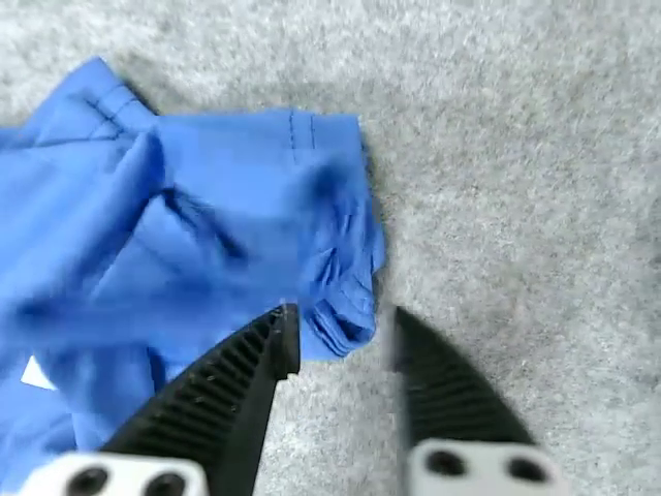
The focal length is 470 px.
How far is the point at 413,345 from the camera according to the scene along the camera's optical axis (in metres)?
0.111

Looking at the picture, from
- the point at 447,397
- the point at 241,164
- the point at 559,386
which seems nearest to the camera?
the point at 447,397

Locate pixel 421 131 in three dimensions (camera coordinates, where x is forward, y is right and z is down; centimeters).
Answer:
(17.2, 3.8, -4.1)

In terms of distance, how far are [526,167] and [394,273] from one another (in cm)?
6.4

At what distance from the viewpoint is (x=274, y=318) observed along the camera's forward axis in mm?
121

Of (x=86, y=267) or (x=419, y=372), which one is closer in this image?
(x=419, y=372)

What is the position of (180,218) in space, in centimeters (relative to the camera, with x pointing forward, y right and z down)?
(15.8, -4.7, -0.8)

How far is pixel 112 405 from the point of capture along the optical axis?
162 mm

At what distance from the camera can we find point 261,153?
15.5 cm

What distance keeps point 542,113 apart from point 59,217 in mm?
174

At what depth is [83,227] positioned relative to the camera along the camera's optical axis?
0.156 meters

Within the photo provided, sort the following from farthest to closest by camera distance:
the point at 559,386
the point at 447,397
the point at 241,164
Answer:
1. the point at 559,386
2. the point at 241,164
3. the point at 447,397

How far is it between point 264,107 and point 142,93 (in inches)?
1.69

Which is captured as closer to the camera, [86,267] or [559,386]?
[86,267]

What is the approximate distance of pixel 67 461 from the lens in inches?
2.87

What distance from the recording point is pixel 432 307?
0.638 ft

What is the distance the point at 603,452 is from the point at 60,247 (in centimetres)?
24.9

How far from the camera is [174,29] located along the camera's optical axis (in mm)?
159

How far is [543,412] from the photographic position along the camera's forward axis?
0.212m

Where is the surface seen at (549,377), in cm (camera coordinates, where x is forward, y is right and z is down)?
(20.7, 10.2, 5.9)

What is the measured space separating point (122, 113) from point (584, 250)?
182 mm

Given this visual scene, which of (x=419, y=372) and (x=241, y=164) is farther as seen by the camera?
(x=241, y=164)

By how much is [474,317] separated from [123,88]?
0.159 metres
